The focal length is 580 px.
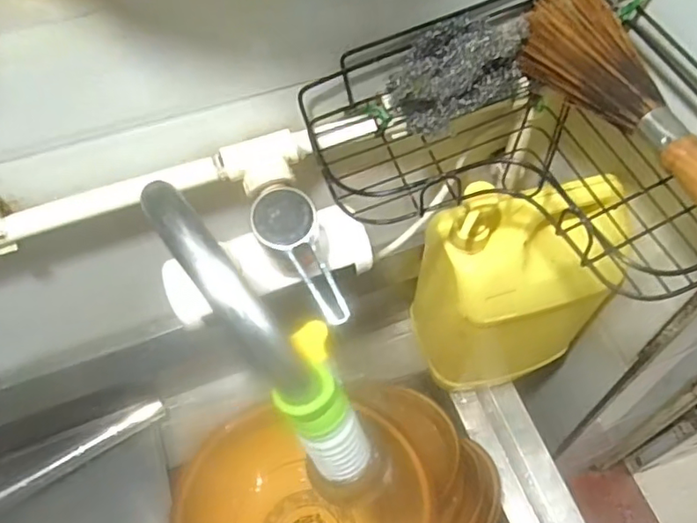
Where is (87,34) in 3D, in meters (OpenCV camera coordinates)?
(-0.164, -0.143, 0.395)

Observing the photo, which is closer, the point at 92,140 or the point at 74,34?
the point at 74,34

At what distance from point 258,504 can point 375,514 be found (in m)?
0.109

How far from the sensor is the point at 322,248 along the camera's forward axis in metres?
0.438

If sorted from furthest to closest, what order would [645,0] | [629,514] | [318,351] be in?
[629,514], [645,0], [318,351]

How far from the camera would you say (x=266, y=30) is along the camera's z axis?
42.4 centimetres

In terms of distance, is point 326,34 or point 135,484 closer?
point 326,34

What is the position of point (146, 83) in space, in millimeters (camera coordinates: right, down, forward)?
(-142, -126, 437)

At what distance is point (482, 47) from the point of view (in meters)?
0.456

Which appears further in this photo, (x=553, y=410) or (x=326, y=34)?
(x=553, y=410)

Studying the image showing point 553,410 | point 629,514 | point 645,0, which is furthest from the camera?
point 629,514

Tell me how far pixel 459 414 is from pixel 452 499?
14.5 cm

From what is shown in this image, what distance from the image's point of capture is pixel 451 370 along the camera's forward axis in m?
0.673

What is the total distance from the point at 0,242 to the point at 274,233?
0.231 metres

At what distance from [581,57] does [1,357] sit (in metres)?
0.639

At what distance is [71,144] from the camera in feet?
1.526

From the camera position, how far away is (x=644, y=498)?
1.303m

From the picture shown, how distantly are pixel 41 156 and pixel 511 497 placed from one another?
57.0cm

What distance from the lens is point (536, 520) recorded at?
0.619 metres

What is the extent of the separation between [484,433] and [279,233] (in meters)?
0.431

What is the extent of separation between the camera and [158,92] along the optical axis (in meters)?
0.446

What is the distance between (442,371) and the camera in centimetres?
67.6

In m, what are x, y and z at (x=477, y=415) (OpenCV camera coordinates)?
(0.160, 0.189, 0.693)
